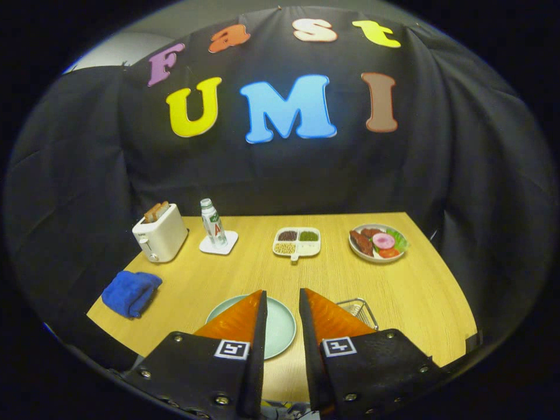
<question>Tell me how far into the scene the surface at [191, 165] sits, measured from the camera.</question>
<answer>0.845 metres</answer>
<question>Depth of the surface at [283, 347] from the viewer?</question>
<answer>0.282 metres</answer>
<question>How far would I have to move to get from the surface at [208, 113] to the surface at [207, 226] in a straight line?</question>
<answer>0.568 metres</answer>
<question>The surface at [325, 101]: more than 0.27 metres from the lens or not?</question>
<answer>yes</answer>
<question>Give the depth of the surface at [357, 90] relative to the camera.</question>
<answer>0.550 metres</answer>
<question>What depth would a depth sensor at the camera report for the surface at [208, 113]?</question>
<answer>0.706 metres</answer>
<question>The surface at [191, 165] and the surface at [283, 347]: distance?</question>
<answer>0.908 metres</answer>
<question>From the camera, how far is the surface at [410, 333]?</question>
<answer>0.245 metres</answer>
